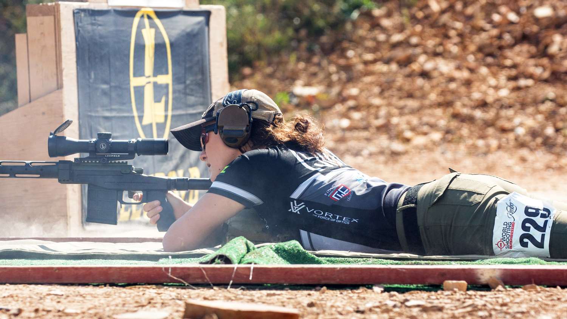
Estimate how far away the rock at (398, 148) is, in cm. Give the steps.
Edge pixels: (389, 148), (406, 148)
True span ≈ 29.6 cm
Span in pixels = 406 - 389 = 17 px
Focal length ≈ 1130 px
Distance from the camera = focal length · true span / span in pixels = 1130 · 29.6 / 17 = 1967.5 cm
